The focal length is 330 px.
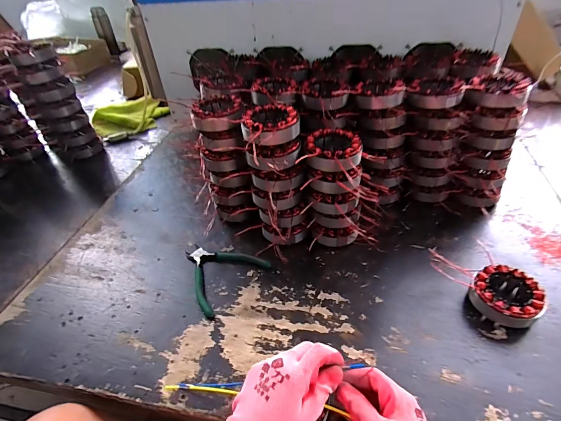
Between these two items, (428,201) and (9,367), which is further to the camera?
(428,201)

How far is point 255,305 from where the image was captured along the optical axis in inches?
19.55

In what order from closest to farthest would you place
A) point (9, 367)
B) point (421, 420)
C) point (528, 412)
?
point (421, 420), point (528, 412), point (9, 367)

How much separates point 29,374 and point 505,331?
639mm

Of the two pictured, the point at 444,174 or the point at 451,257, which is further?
the point at 444,174

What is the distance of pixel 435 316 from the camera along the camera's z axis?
471mm

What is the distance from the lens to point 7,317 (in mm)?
497

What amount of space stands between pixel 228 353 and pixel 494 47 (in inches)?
29.03

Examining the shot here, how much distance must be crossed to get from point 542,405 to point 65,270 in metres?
0.706

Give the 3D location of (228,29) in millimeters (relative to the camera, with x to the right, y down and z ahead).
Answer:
(-114, -392, 706)

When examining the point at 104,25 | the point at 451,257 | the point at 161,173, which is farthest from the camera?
the point at 104,25

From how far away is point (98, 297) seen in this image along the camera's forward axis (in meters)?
0.515

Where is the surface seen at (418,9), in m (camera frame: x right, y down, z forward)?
(0.275, -0.401, 0.650)

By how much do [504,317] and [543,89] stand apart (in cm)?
80.5

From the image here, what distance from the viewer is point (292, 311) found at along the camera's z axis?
487mm

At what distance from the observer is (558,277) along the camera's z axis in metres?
0.500

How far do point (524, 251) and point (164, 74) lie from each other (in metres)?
0.854

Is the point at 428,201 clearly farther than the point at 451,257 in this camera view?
Yes

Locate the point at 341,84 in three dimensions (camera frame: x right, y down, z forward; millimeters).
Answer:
(107, -221, 570)

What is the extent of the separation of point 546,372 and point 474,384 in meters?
0.093

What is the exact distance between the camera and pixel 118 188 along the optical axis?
73.1 cm

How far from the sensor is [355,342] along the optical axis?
44.4 cm

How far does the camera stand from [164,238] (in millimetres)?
618
